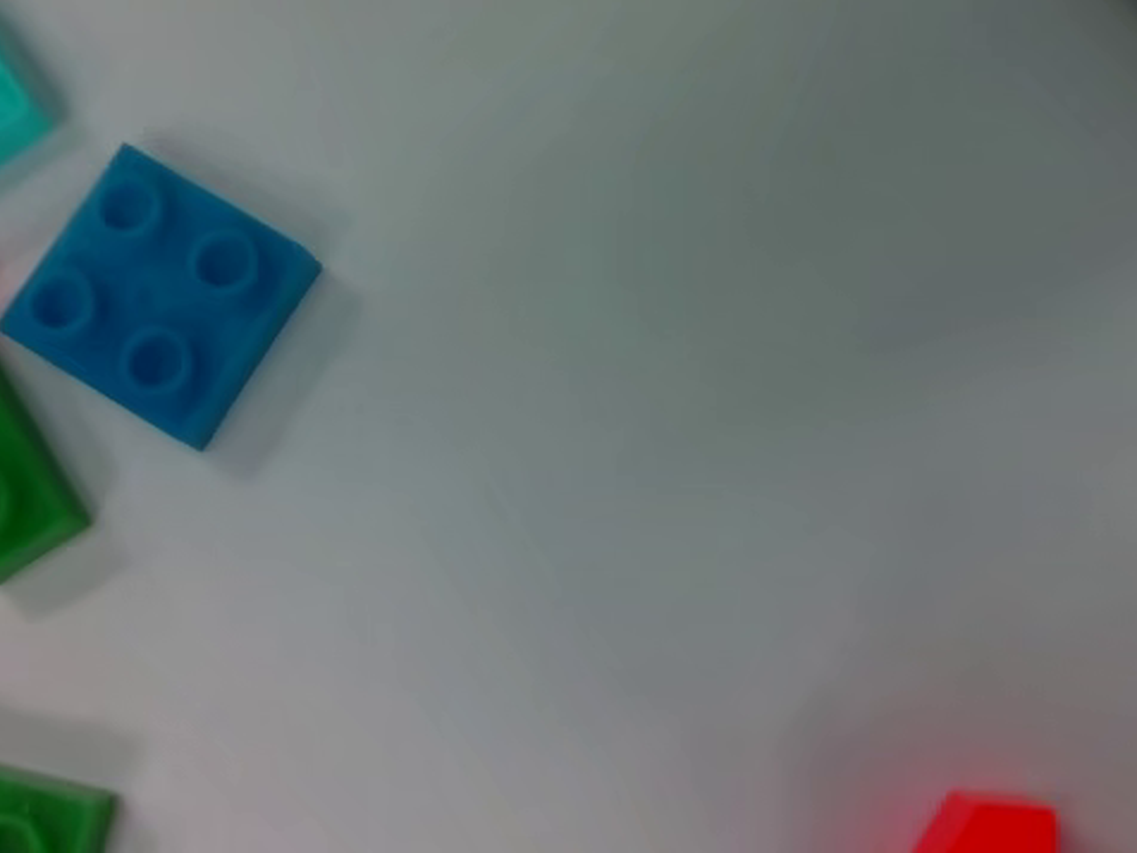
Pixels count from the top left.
The span of the blue block seen at (163, 292) from edge to edge is 0.032 m.
The distance between the camera and the blue block seen at (163, 292) comes out to 0.198 m.
